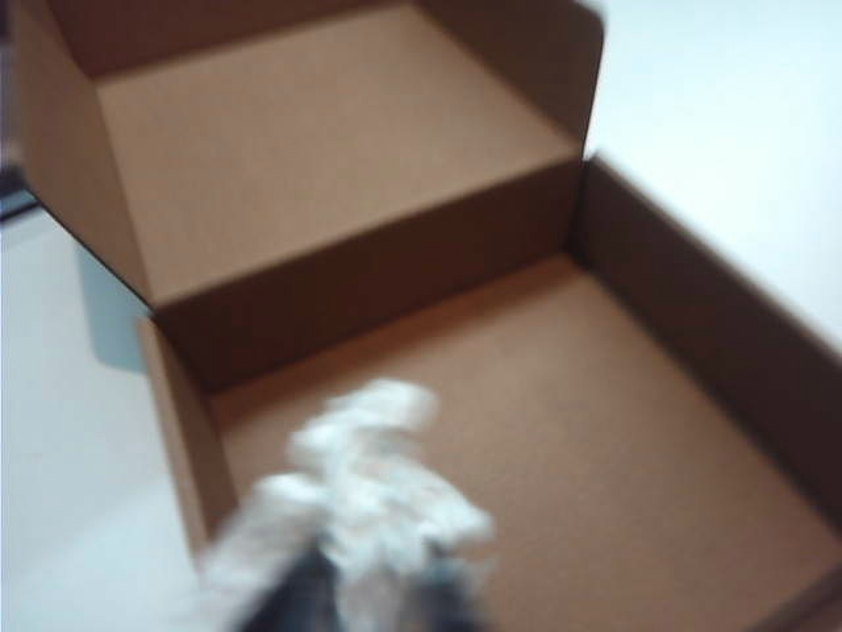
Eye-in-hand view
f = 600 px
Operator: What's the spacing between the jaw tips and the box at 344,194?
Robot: Something like 7 in.
